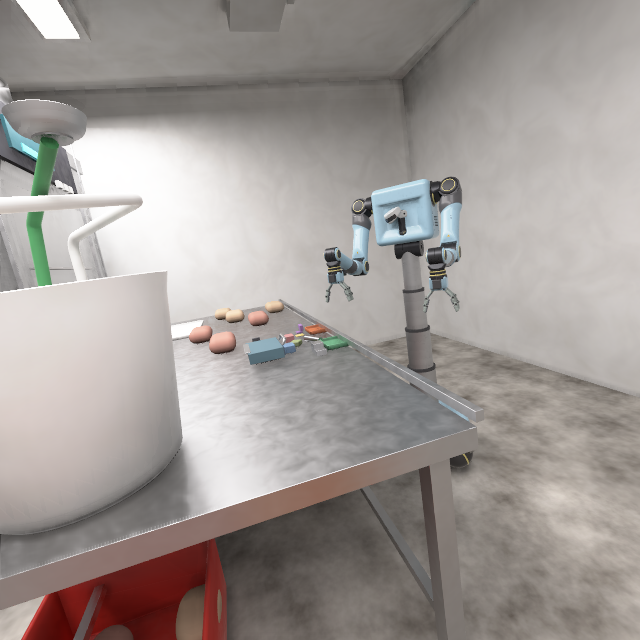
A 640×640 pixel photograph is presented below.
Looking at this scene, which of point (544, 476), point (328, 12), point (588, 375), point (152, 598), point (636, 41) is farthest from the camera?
point (328, 12)

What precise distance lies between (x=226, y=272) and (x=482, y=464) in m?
3.206

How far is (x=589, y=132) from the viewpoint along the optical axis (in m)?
2.337

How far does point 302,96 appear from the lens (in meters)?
3.962

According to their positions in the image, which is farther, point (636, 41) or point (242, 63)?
point (242, 63)

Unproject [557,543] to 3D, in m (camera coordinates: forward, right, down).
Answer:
(1.404, 0.975, 0.917)

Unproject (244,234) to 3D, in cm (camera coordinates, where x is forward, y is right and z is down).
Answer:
(400.8, -88.5, -100.2)

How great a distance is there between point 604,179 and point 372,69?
281.5 centimetres

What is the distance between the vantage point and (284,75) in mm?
3732

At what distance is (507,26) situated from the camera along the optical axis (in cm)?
275.9

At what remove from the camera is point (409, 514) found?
1.671 meters

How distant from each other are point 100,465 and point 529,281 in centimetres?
334.8

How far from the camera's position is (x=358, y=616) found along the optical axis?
124.5 cm

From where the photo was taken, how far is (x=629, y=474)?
1704 mm

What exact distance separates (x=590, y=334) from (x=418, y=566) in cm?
236.2

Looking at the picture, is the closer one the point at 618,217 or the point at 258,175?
the point at 618,217

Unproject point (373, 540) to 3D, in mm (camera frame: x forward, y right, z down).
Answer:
(1556, 243, 1003)

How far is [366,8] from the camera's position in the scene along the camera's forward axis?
9.463ft

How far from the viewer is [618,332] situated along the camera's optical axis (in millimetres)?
2412

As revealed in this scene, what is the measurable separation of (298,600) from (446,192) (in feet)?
6.221

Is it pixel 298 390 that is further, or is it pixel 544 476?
pixel 544 476

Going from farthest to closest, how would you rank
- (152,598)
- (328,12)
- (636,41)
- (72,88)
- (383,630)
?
(72,88) > (328,12) > (636,41) > (152,598) > (383,630)

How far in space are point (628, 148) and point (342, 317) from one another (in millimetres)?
3040
